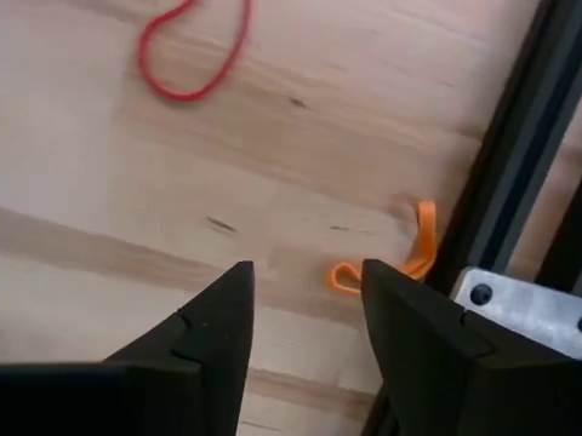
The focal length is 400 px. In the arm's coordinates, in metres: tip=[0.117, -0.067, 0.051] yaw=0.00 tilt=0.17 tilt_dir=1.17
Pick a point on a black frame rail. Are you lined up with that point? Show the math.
Black frame rail: pixel (530, 135)
Where the gripper would land: (294, 229)
Error right in the image ≈ 0.091 m
Error up in the image ≈ 0.041 m
Image right, in the arm's axes = (cos(yaw), sin(yaw)) = (cos(0.00), sin(0.00)) = (1.000, 0.000)
Image up, in the arm's axes = (-sin(yaw), cos(yaw)) = (0.000, 1.000)
Move = error right · image right + error up · image up = 0.091 · (1.000, 0.000) + 0.041 · (0.000, 1.000) = (0.091, 0.041) m
New position = tip + move = (0.117, -0.067) + (0.091, 0.041) = (0.208, -0.026) m
Length of the move = √(0.091² + 0.041²) = 0.100 m
Lined up (within 0.02 m)? 0.100 ≥ 0.02, so no
